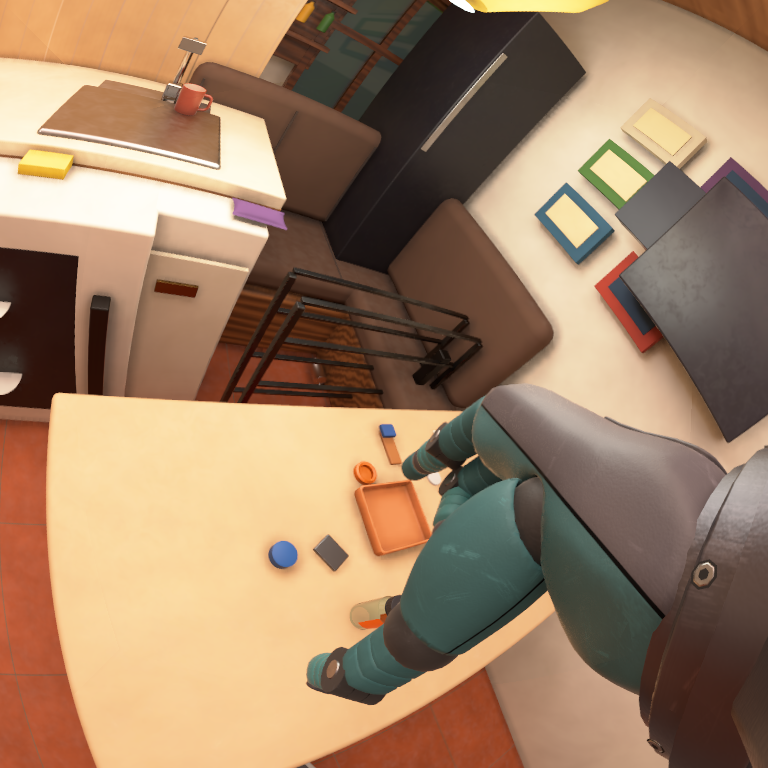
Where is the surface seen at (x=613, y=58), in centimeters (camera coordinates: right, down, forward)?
(103.3, -146.5, 111.1)

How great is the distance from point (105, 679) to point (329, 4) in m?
2.686

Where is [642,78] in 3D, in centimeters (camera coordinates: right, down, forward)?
(108.5, -128.3, 103.0)

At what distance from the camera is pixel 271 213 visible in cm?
95.4

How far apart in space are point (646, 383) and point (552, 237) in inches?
27.55

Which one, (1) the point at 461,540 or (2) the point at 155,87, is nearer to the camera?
(1) the point at 461,540

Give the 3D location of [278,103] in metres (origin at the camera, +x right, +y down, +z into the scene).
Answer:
(-0.438, -1.164, 1.297)

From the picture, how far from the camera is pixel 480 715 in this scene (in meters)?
1.295

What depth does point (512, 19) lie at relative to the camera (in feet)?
3.362

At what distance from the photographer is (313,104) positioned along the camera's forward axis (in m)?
1.375

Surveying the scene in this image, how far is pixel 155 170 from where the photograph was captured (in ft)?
2.543

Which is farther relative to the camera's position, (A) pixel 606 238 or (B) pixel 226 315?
(A) pixel 606 238

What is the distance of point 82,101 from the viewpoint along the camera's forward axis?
69.9cm

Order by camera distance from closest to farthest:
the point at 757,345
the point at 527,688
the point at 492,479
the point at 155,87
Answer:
1. the point at 492,479
2. the point at 757,345
3. the point at 155,87
4. the point at 527,688

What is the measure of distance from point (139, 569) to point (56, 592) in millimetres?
144

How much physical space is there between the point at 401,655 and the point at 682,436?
1347 millimetres

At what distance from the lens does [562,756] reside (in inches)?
41.71

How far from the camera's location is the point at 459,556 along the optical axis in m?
0.077

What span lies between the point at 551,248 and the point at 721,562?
1.643 meters

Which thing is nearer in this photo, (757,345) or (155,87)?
(757,345)

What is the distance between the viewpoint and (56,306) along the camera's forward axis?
0.715 meters

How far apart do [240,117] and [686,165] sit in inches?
66.92

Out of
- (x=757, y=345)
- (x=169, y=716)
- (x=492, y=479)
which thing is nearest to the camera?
(x=492, y=479)
